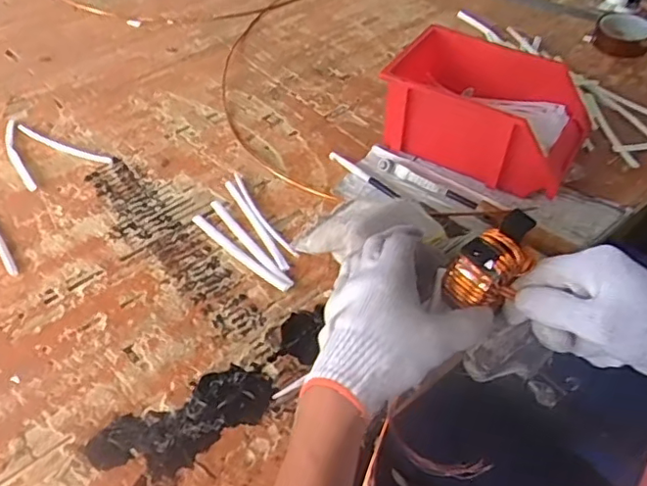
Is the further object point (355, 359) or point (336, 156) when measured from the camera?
point (336, 156)

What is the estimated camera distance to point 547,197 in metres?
0.70

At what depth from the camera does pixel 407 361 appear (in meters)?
0.41

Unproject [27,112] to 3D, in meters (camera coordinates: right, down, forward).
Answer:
(-0.435, -0.192, 0.869)

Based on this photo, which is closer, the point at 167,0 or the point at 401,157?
the point at 401,157

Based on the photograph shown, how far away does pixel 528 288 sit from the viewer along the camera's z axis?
17.97 inches

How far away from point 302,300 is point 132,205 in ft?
0.86

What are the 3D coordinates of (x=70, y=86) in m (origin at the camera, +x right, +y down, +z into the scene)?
(-0.395, -0.244, 0.923)

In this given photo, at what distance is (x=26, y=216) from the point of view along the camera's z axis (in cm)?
72.6

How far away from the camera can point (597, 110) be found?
84.8 centimetres

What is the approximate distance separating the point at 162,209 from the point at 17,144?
0.833ft

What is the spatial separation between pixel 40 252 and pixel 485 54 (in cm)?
59.6

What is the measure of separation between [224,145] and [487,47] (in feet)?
1.22

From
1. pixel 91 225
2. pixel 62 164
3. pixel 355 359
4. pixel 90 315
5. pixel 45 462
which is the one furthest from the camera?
pixel 62 164

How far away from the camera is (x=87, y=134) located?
838 mm

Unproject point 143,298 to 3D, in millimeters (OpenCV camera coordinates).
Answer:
(-197, 60, 644)

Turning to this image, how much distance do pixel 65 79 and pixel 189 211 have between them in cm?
38.8

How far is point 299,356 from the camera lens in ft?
1.95

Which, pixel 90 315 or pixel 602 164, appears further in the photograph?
pixel 602 164

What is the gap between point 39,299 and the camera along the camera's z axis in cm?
64.3

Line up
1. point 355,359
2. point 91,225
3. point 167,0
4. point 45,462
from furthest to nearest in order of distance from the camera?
point 167,0 → point 91,225 → point 45,462 → point 355,359

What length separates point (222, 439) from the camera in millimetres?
539

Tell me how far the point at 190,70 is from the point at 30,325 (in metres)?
0.50
